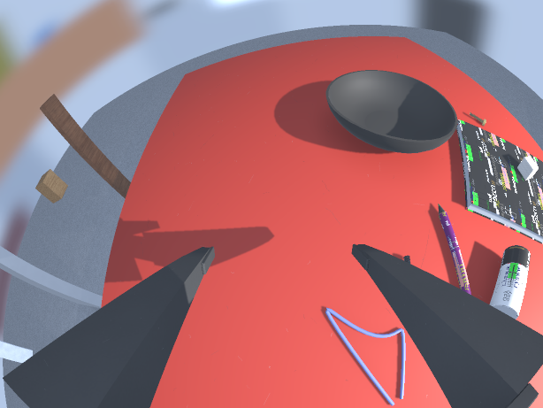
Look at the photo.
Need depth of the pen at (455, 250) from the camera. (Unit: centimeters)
13.7 centimeters
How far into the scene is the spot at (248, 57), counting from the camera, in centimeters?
50.3 centimeters
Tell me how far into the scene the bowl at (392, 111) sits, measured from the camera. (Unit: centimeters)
25.3 centimeters
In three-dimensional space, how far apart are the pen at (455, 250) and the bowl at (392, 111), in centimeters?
20.8 centimeters
